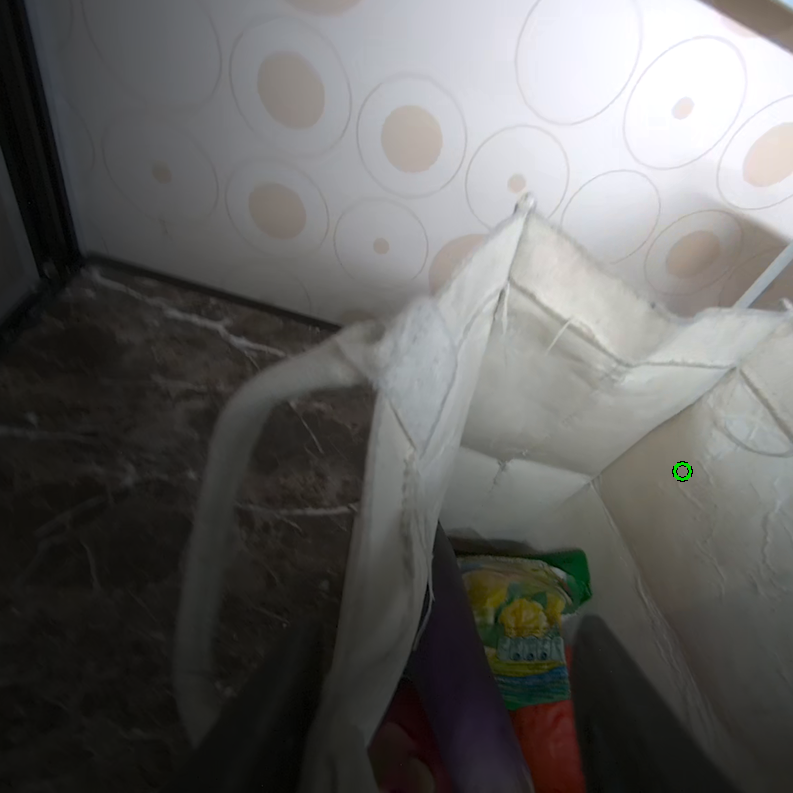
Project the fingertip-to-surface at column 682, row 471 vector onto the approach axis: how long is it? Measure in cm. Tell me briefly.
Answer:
14.4 cm in the pointing direction.
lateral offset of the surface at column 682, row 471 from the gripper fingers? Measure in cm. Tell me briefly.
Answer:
13.4 cm to the right.
